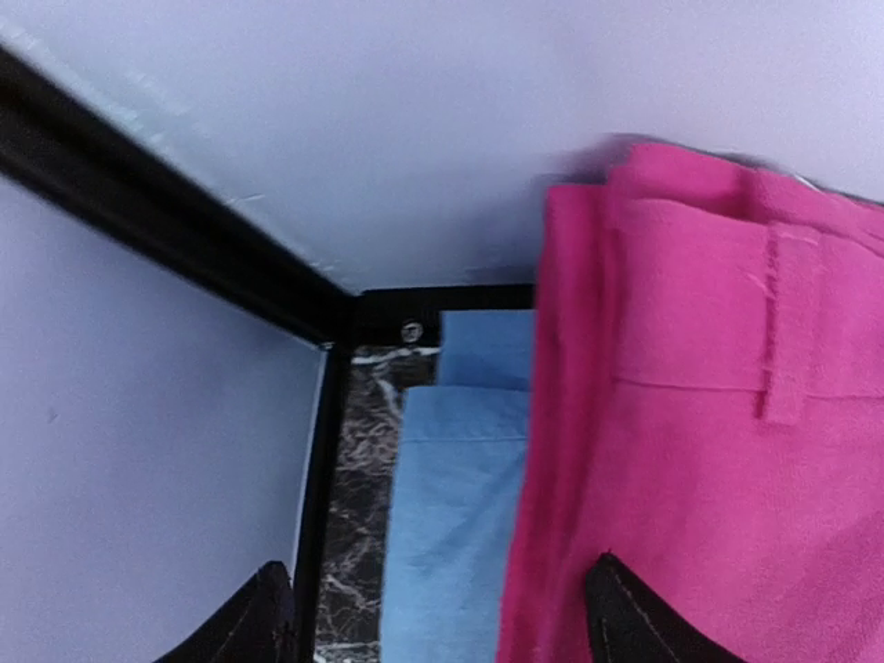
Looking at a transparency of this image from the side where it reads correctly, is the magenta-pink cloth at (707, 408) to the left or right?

Right.

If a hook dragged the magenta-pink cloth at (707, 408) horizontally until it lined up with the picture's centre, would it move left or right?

Left.

